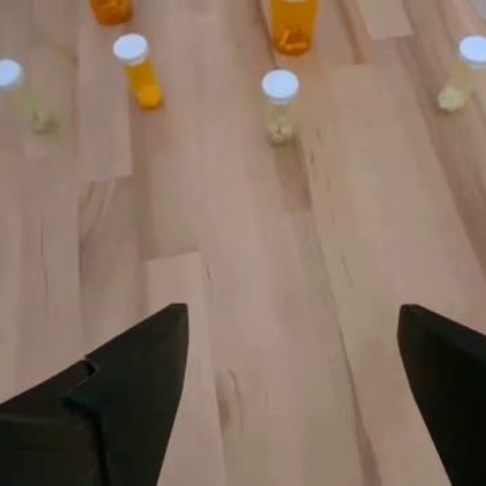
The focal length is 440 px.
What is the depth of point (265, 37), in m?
0.419
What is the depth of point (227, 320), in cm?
31.5
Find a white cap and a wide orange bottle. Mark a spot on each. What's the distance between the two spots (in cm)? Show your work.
White cap: pixel (280, 83), depth: about 31.7 cm
Wide orange bottle: pixel (294, 45), depth: about 40.4 cm
Gap across the image: about 7.0 cm
Depth gap = 40.4 - 31.7 = 8.7 cm
Straight-line distance = sqrt(gap across the image^2 + depth gap^2) = sqrt(7.0^2 + 8.7^2) = 11.2 cm
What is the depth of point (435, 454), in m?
0.278
